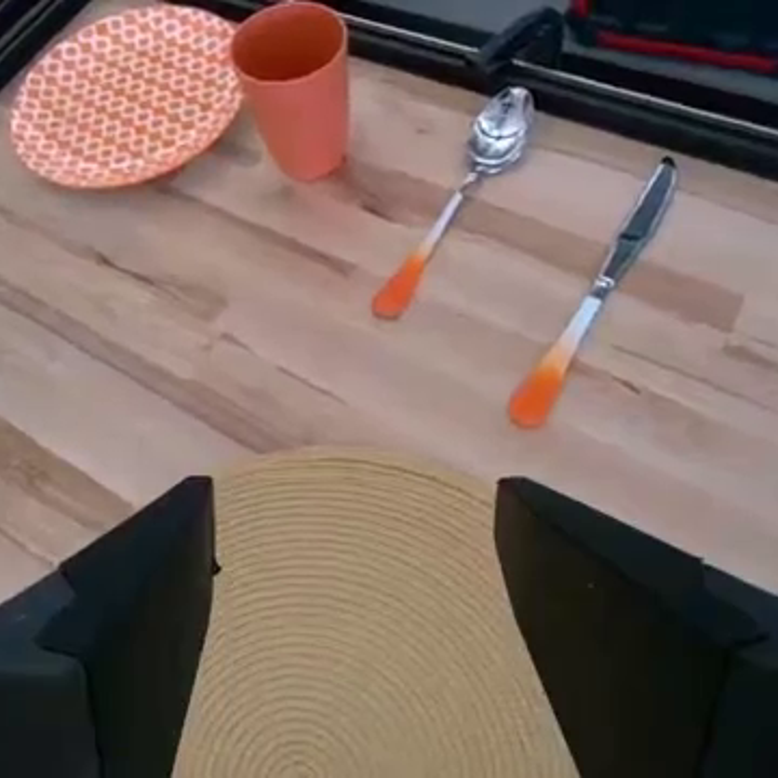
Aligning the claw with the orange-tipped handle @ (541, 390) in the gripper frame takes 5.4 in right and 3.7 in down.
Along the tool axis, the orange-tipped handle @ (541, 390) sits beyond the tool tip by 12.1 in.
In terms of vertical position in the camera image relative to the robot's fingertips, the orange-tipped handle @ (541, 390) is further up.
